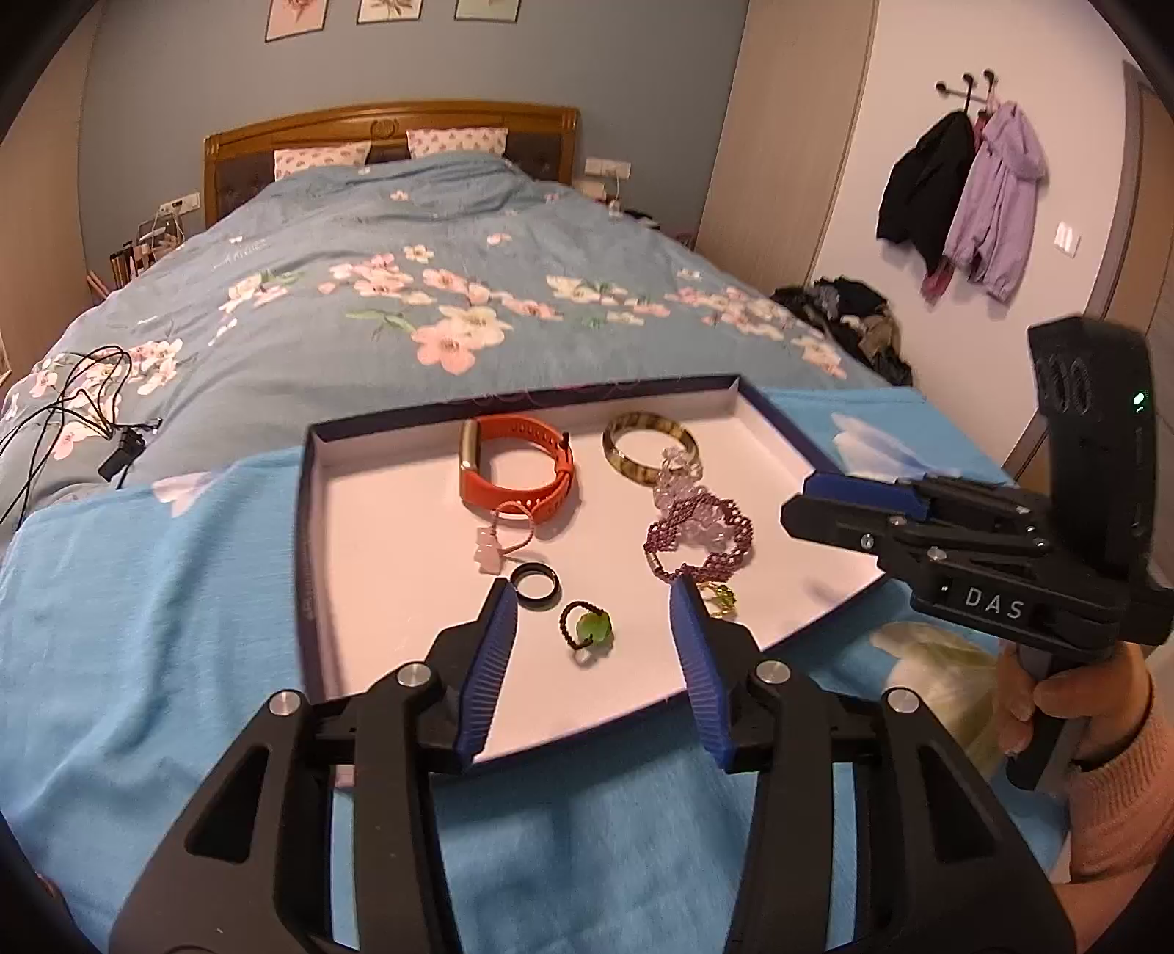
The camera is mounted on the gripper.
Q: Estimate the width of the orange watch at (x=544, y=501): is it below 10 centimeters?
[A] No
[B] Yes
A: [B] Yes
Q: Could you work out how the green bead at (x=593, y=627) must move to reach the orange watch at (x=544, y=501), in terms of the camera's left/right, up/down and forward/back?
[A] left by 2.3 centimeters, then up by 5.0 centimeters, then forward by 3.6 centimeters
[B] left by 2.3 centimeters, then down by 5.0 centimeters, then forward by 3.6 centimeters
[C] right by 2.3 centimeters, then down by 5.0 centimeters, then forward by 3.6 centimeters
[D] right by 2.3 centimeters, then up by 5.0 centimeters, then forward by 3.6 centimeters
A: [A] left by 2.3 centimeters, then up by 5.0 centimeters, then forward by 3.6 centimeters
